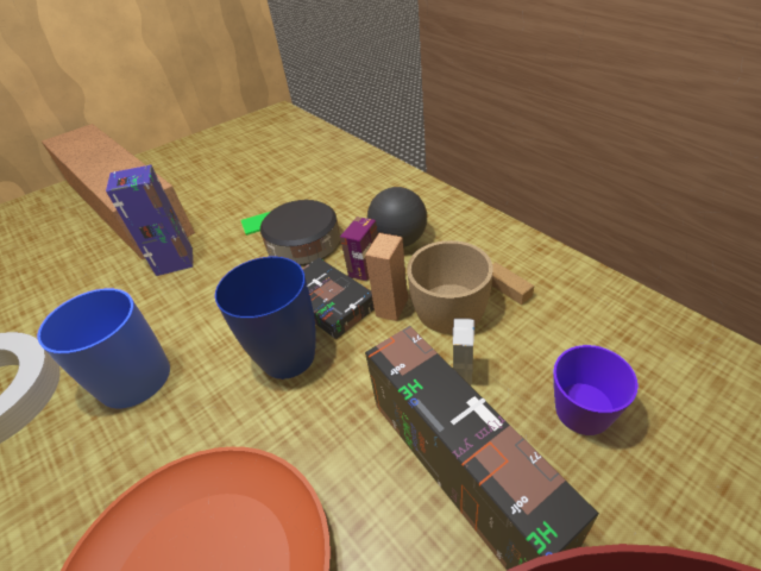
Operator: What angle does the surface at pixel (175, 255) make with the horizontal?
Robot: 90°
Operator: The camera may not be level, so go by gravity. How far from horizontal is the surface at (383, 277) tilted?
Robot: 90°
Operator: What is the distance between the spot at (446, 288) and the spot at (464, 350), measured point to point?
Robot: 12.4 cm
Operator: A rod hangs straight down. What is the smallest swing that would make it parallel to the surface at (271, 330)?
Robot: 2°
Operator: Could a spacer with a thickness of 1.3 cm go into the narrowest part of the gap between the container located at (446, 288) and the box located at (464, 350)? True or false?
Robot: true
